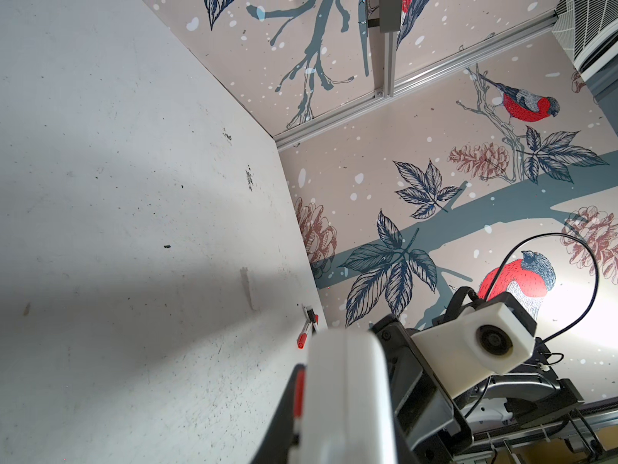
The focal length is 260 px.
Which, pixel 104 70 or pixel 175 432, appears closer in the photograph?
pixel 175 432

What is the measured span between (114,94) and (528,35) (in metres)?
1.076

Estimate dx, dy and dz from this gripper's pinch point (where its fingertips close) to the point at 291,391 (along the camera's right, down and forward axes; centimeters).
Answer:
(-1.2, -0.6, -1.7)

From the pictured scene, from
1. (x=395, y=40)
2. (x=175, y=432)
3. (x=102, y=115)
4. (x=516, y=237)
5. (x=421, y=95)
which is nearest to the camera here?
(x=175, y=432)

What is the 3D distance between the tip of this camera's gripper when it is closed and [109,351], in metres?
0.209

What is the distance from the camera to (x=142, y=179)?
306 millimetres

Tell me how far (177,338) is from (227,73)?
22.96 inches

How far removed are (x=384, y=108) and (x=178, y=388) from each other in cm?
88.4

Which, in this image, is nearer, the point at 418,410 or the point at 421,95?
the point at 418,410

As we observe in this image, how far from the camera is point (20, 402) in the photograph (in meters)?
0.170

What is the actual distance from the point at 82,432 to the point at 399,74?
961 mm

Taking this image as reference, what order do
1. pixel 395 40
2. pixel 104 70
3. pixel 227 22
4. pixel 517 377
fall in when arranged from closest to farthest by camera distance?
pixel 104 70 → pixel 517 377 → pixel 227 22 → pixel 395 40

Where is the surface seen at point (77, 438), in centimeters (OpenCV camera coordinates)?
(-15.0, 12.6, 18.8)

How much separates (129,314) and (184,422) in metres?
0.109

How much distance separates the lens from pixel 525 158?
0.708 metres

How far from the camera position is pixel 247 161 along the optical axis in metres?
0.611

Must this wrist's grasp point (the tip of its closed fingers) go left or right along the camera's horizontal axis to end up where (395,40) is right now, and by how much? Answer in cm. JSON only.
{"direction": "right", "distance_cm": 20.5}

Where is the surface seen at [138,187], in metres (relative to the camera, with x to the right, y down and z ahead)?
(-0.181, -0.045, 0.297)

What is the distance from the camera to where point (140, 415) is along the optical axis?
22.8 cm

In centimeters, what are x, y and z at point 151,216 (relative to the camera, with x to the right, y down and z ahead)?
(-17.1, -1.7, 30.3)

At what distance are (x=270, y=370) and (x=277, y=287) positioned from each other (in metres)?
0.157

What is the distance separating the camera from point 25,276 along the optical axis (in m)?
0.189

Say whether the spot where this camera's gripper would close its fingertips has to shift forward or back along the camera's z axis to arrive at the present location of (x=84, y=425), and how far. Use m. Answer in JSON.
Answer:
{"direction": "forward", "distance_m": 0.098}

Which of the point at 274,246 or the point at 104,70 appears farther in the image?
the point at 274,246

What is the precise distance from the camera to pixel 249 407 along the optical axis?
35.3 centimetres

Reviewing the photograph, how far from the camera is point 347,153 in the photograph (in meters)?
0.884

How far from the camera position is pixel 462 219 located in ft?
2.457
